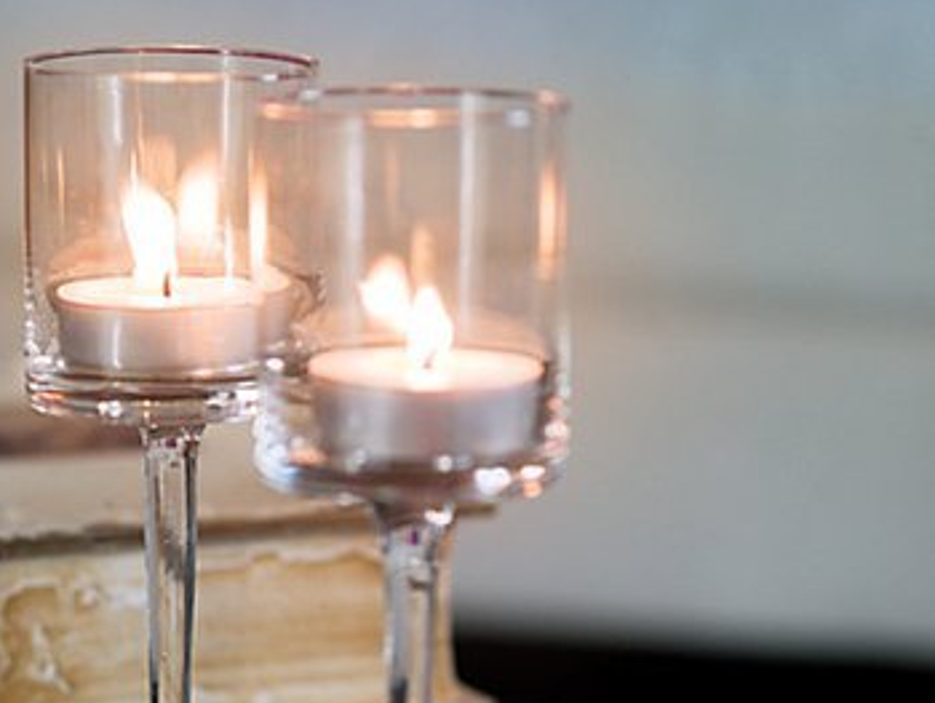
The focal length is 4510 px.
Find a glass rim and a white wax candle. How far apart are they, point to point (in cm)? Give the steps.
Glass rim: at (412, 102), depth ≈ 74.5 cm
White wax candle: at (423, 404), depth ≈ 73.5 cm
Offset in the image plane ≈ 5.0 cm
Depth offset = 74.5 - 73.5 = 1.0 cm
Distance = √(offset in the image plane² + depth offset²) = √(5.0² + 1.0²) = 5.1 cm
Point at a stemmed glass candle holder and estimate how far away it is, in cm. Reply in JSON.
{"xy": [415, 447], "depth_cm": 73.7}
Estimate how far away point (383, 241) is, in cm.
74.6
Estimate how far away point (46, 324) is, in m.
0.818
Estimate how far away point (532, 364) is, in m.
0.750
